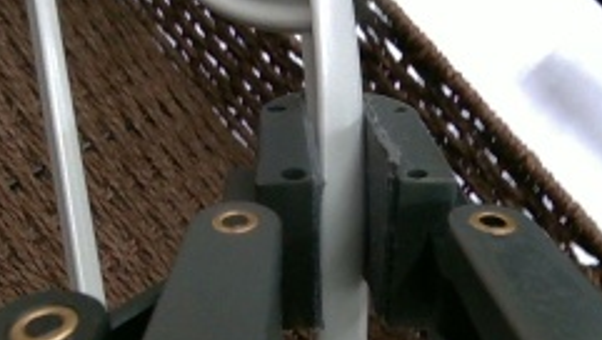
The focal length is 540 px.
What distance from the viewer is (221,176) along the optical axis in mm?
278

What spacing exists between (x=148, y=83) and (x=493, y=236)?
0.787ft

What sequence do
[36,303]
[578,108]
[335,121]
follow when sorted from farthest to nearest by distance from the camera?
1. [578,108]
2. [335,121]
3. [36,303]

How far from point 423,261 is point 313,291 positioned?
0.019 metres

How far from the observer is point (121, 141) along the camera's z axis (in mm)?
260

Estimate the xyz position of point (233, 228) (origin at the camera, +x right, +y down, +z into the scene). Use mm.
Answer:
(-10, 9, 81)

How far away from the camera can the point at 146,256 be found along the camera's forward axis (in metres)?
0.237

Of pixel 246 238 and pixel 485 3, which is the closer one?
pixel 246 238

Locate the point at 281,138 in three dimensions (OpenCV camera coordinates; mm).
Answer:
(-4, -6, 100)

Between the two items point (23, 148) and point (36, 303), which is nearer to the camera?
point (36, 303)

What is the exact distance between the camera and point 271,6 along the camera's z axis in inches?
4.33

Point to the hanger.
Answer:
[330, 81]

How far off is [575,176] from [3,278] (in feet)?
1.364

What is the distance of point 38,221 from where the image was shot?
0.223m

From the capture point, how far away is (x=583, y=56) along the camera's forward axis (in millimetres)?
569

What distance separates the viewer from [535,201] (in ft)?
0.695

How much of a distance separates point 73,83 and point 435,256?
228mm

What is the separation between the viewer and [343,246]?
0.329 ft
